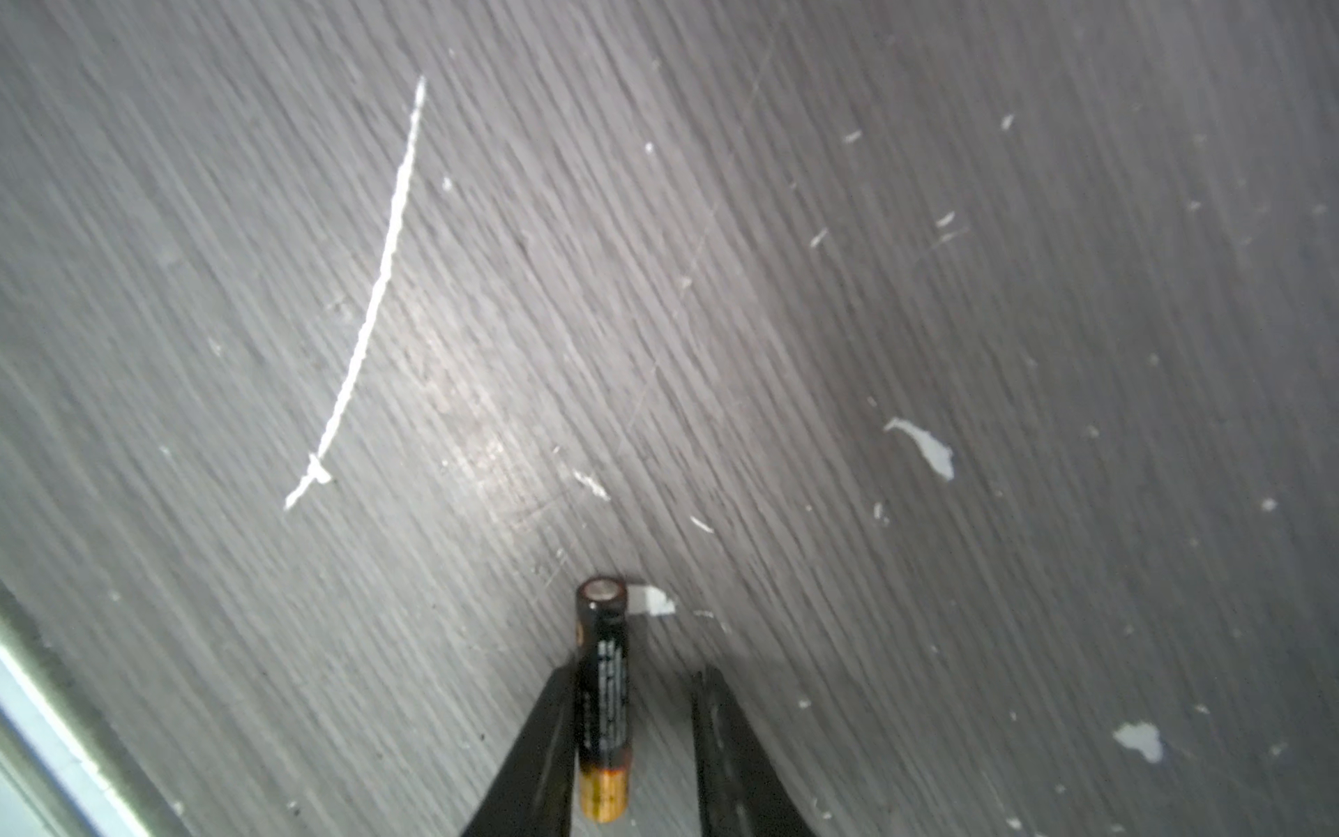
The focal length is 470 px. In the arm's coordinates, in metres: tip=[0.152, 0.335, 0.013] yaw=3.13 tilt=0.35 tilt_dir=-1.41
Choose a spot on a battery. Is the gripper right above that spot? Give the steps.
Battery: at (602, 597)
Going straight down, the gripper lands at: (633, 691)
Gap right in the image ≈ -0.006 m
Gap up in the image ≈ 0.020 m
Image right, in the arm's axes = (cos(yaw), sin(yaw)) = (cos(3.13), sin(3.13)) = (-1.000, 0.012)
Image up, in the arm's axes = (-sin(yaw), cos(yaw)) = (-0.012, -1.000)
Move = gap right × image right + gap up × image up = -0.006 × (-1.000, 0.012) + 0.020 × (-0.012, -1.000) = (0.006, -0.020) m
Goal = tip + move = (0.152, 0.335) + (0.006, -0.020) = (0.158, 0.315) m
Distance to move = √(0.006² + (-0.020)²) = 0.021 m
Lined up (within 0.02 m)? 0.021 ≥ 0.02, so no
